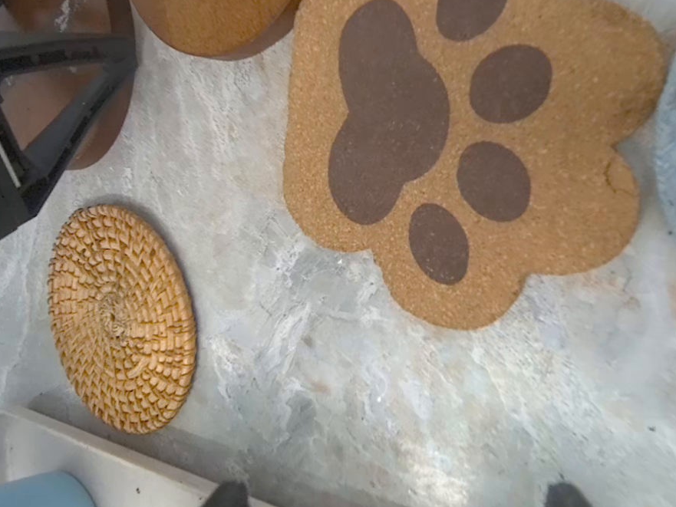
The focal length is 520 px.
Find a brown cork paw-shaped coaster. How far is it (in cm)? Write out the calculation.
Location: (472, 80)
Edge pixels: (290, 209), (647, 23)
Size in the image = sqrt((647 - 290)**2 + (209 - 23)**2) = 403 px
True size ~ 12.6 cm
Depth = focal length * true size / size in the image = 520 * 12.6 / 403 = 16.3 cm
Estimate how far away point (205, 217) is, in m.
0.22
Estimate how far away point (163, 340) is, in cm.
23.6
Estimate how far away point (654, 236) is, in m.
0.14
